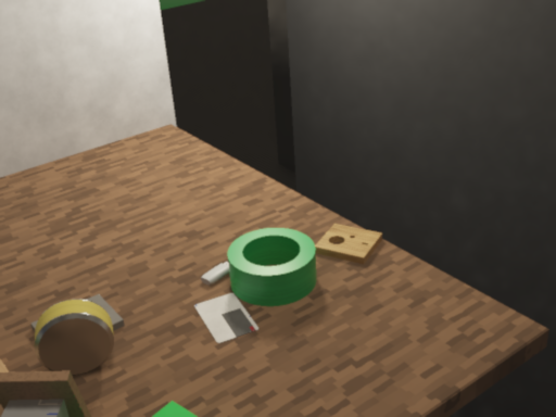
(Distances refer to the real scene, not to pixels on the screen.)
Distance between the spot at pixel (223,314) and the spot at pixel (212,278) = 7.1 cm
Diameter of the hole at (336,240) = 2.3 cm
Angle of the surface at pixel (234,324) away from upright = 90°
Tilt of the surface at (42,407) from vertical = 90°
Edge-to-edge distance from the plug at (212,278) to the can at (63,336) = 16.0 cm
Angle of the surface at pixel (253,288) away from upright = 0°
